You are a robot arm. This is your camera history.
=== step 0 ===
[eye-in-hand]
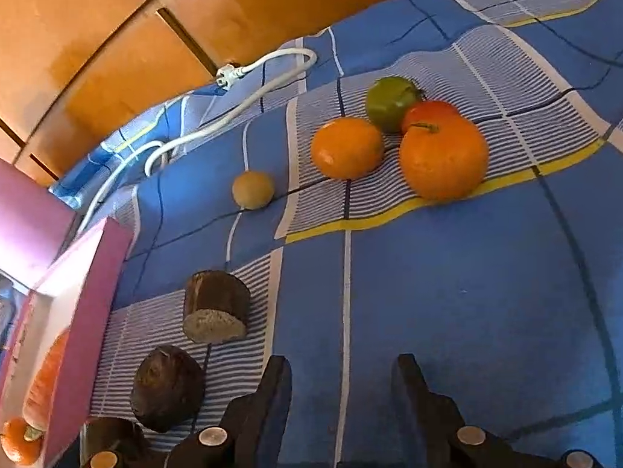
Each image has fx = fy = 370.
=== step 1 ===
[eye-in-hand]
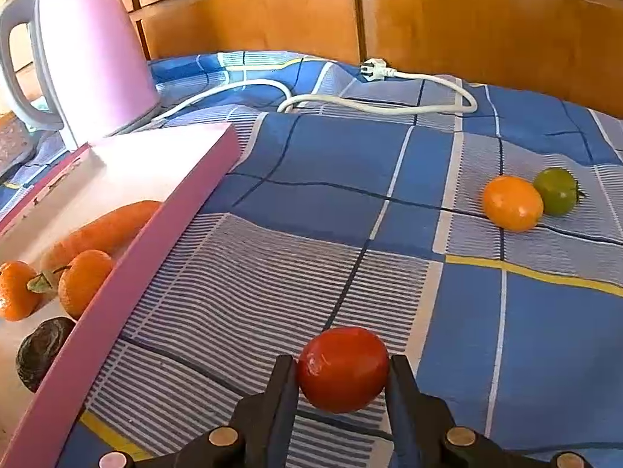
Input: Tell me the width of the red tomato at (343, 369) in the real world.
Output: 2.8 cm.
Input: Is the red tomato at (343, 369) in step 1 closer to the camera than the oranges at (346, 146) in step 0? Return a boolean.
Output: True
